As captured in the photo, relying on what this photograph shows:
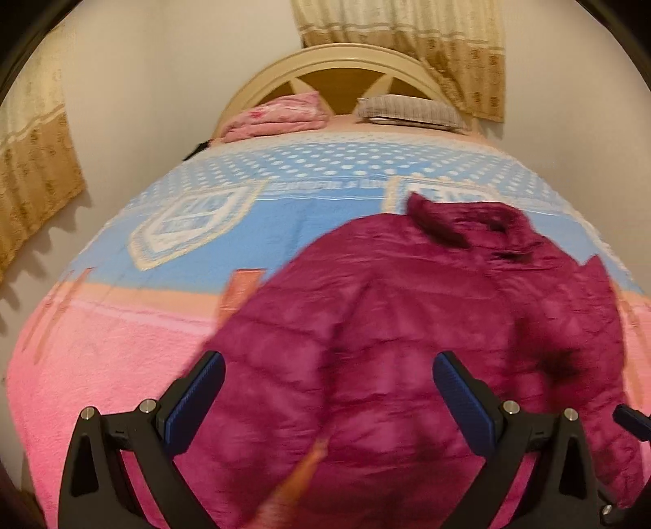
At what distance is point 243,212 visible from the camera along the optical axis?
0.466 m

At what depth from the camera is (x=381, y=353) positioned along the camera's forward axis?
19.0 centimetres

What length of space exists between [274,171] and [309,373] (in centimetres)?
60.0

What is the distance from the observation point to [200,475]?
0.139 m

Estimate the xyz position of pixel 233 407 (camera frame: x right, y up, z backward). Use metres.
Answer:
(-0.080, -0.109, -0.185)

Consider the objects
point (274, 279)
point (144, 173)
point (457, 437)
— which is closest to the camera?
point (457, 437)

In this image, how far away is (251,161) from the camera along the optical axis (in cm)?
75.2

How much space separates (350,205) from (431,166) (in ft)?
1.158

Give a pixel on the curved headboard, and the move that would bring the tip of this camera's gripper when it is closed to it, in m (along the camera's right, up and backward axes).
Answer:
(338,69), offset (0.068, 1.368, -1.038)

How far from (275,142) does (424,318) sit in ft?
3.257

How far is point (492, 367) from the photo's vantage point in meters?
0.181

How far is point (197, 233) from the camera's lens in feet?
1.412

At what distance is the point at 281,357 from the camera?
0.677ft

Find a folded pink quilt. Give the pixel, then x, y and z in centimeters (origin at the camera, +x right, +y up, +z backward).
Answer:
(277, 116), at (-25.9, 84.3, -107.2)

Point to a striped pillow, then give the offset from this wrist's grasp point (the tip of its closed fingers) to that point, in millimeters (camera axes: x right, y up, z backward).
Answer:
(411,110), offset (454, 954, -942)

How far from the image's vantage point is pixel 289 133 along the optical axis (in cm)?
107.5

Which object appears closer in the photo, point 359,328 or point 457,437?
point 457,437

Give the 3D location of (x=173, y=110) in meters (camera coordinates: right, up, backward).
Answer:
(-1.251, 1.378, -1.387)

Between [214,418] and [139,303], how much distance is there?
0.801 feet

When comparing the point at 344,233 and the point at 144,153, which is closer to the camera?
the point at 344,233
